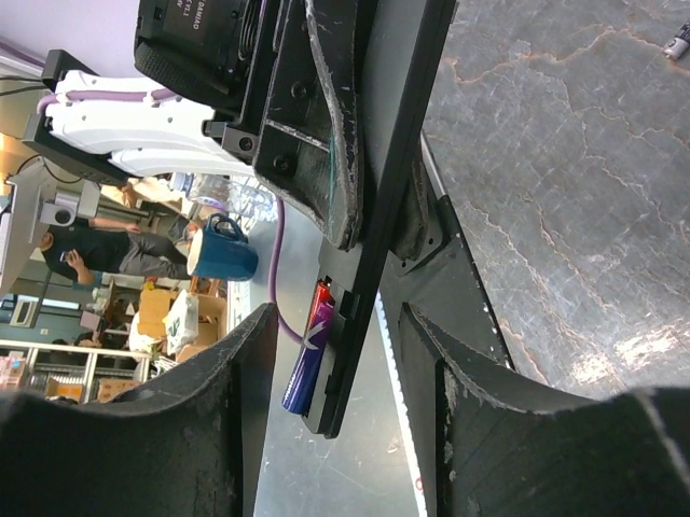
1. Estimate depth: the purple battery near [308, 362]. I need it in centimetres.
14.5 centimetres
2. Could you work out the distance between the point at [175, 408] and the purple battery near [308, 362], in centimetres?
8.5 centimetres
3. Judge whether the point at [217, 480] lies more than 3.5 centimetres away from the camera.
Yes
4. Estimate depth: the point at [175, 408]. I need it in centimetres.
6.2 centimetres
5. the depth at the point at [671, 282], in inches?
9.1 inches
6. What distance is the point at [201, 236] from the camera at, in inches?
29.0 inches
